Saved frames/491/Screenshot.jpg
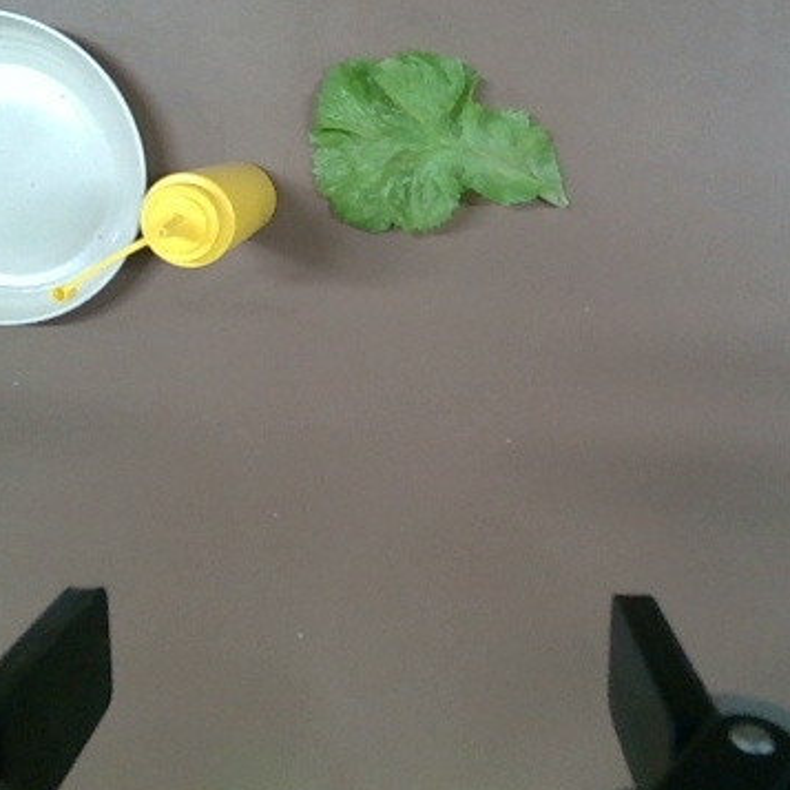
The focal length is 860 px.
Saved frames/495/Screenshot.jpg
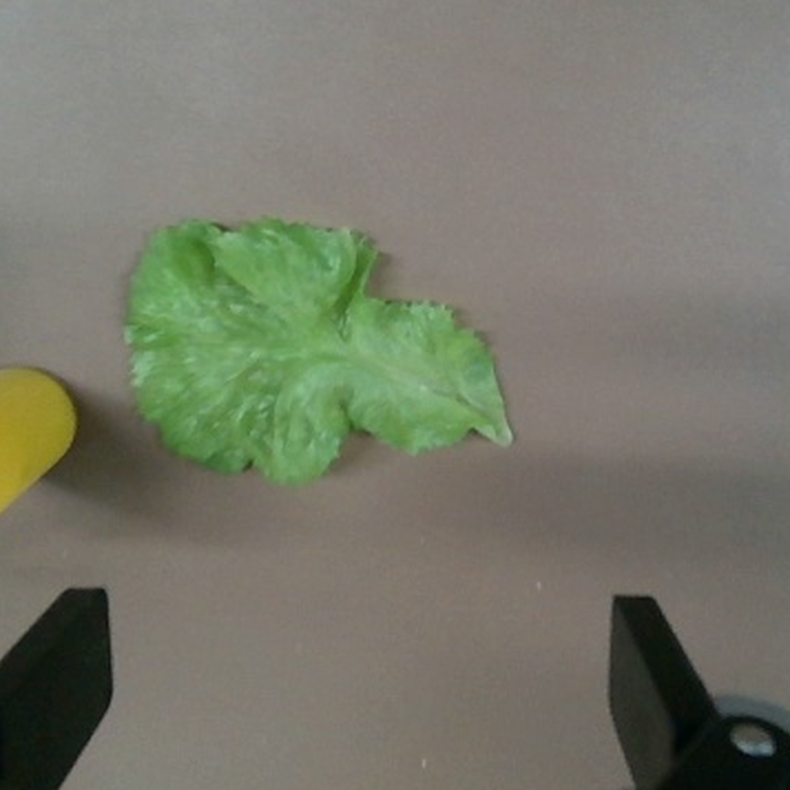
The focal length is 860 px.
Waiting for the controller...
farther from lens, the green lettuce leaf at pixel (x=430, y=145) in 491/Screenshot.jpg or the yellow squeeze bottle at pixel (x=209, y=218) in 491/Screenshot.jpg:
the green lettuce leaf
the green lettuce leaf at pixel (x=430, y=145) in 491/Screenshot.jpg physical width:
6 inches
